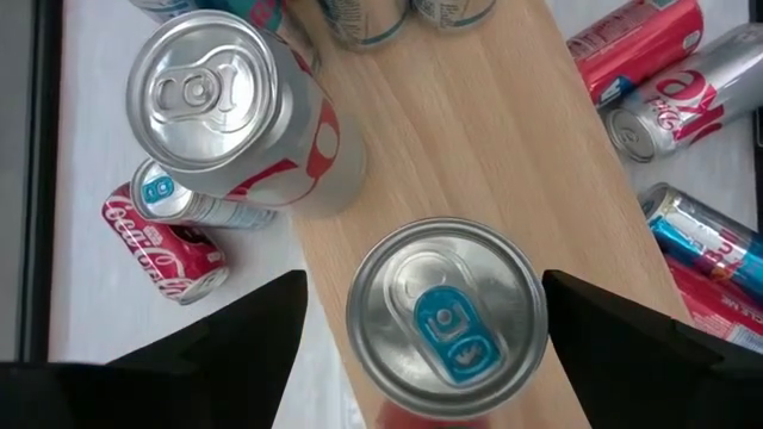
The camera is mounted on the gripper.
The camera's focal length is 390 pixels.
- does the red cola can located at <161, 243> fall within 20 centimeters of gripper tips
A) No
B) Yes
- A)
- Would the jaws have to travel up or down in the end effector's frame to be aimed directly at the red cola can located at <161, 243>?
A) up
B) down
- B)
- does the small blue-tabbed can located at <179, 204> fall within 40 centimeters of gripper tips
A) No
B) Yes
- B)
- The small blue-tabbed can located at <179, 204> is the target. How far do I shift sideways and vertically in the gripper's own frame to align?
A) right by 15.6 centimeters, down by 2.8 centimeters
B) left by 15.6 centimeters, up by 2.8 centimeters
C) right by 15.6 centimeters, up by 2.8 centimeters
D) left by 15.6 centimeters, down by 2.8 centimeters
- D)
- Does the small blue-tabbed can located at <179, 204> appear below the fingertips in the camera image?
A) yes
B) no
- B)
